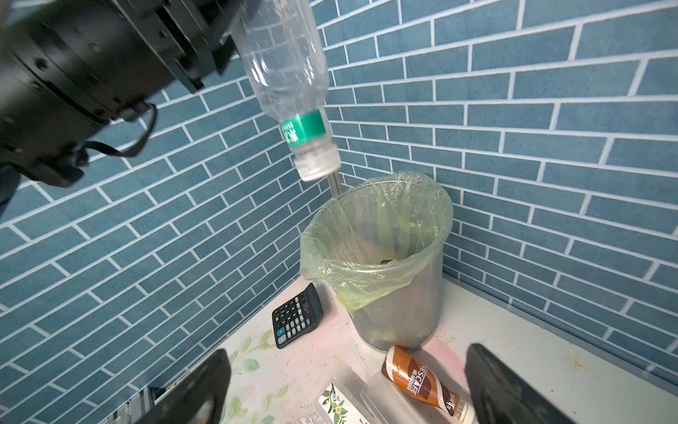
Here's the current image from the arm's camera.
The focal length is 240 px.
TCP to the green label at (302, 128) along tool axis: 14.3 cm
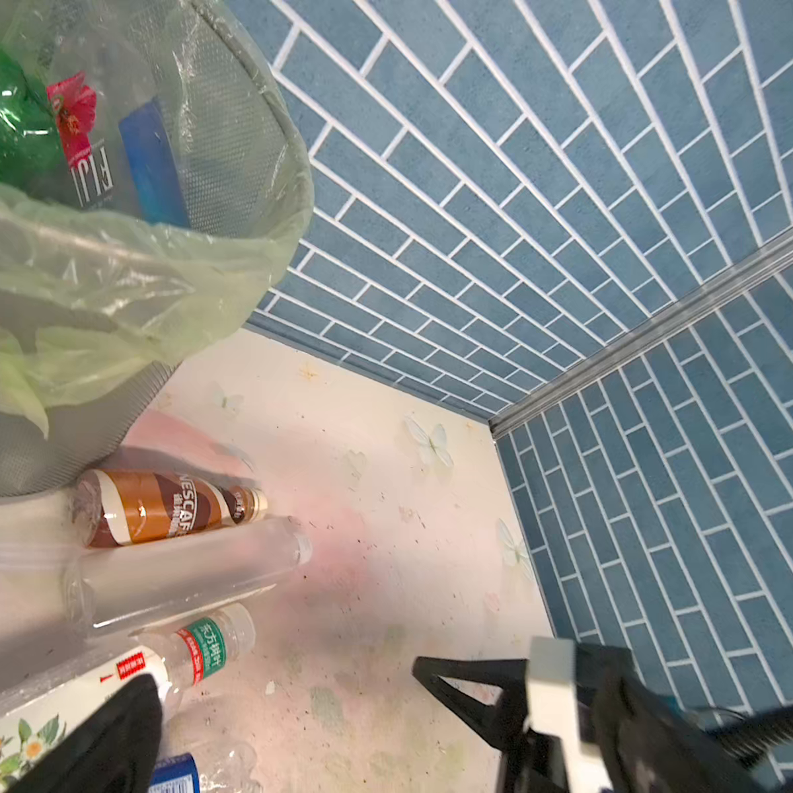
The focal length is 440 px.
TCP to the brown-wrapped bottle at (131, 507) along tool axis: 22.1 cm
